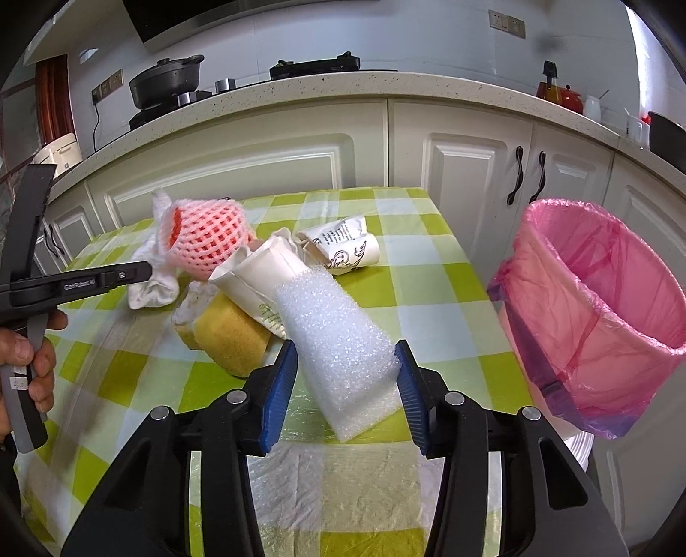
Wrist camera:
- further back: point [488, 345] or point [338, 318]: Point [488, 345].
- shallower of point [439, 385] and point [450, 301]: Point [439, 385].
- point [383, 297] distance to camera: 233mm.
- point [462, 162] camera distance: 418mm.
- point [479, 359] distance from viewpoint: 175mm.
- Distance (point [462, 162], point [439, 385]): 461mm.
- measured distance point [479, 359] to point [488, 345]: 17mm.
